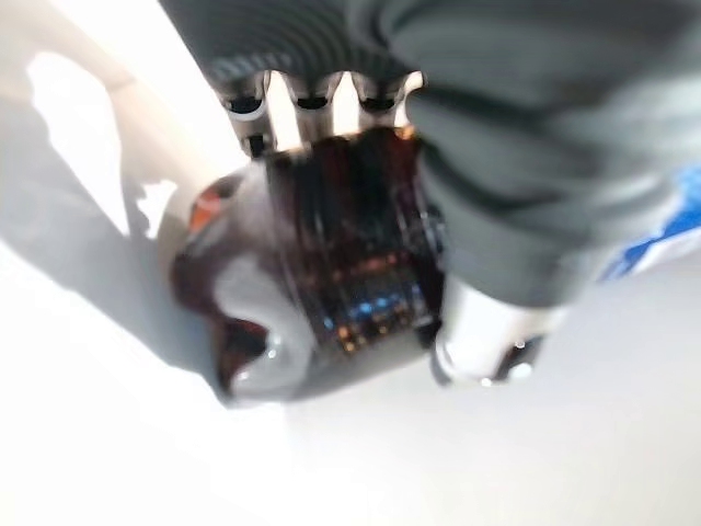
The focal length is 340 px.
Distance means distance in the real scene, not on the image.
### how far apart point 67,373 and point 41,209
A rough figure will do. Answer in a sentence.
The real-world distance between point 67,373 and point 41,209 is approximately 4 cm.

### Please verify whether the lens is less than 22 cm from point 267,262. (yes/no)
Yes

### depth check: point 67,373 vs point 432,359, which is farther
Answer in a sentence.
Of point 67,373 and point 432,359, the more remote from the camera is point 432,359.

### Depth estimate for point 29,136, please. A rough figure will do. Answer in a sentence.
From the viewpoint of this photo, point 29,136 is 9 cm away.

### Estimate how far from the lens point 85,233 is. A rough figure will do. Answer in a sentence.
Point 85,233 is at a depth of 10 cm.

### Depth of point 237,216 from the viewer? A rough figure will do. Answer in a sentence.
The image puts point 237,216 at a depth of 9 cm.

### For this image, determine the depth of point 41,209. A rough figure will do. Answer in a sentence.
Seen from the camera, point 41,209 lies at a depth of 9 cm.

